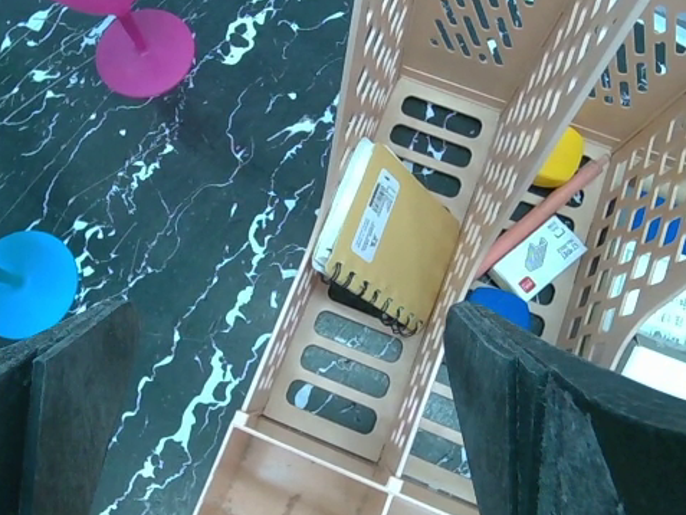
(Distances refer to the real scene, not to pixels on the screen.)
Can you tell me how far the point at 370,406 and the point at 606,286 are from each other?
15.6cm

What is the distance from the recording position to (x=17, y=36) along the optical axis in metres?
0.417

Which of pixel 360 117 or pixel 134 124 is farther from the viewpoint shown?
pixel 134 124

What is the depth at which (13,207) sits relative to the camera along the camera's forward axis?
0.387 meters

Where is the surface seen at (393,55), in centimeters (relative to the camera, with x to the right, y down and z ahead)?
(2.8, -11.5, 32.1)

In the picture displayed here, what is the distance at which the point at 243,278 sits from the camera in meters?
0.379

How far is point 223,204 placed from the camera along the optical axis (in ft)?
1.279

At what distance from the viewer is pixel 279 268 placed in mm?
380

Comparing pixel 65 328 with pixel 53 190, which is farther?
pixel 53 190

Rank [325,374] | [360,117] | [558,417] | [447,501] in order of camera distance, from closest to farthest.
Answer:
[558,417] → [360,117] → [447,501] → [325,374]

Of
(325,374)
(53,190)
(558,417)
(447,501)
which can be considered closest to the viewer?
(558,417)

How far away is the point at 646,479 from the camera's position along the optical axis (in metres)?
0.066

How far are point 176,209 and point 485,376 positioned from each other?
1.018ft

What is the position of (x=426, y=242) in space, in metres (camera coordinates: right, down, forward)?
(0.051, -0.009, 0.349)

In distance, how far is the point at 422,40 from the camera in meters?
0.361

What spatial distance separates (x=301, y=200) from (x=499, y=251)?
13.6 cm

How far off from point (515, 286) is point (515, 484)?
26.7 cm

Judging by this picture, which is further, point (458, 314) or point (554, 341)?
point (554, 341)

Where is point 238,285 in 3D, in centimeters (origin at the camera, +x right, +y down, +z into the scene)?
(-7.1, 1.9, 37.7)

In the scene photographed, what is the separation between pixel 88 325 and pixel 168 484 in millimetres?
268

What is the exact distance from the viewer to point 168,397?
360 millimetres

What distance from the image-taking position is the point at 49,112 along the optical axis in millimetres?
403

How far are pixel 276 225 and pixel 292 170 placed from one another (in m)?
0.041
